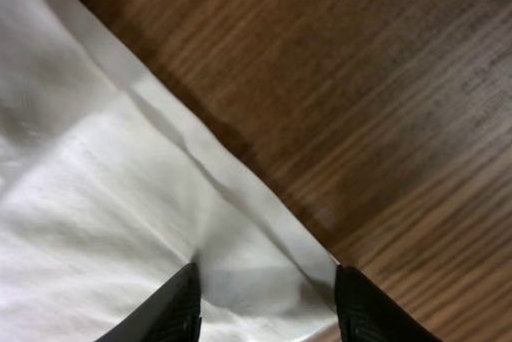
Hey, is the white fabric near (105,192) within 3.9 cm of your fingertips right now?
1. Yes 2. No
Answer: 2
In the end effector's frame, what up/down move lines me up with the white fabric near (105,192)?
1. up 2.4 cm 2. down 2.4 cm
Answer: 1
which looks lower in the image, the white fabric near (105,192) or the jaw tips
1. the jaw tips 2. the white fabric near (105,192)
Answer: 1
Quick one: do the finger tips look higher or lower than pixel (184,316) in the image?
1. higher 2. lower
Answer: 1
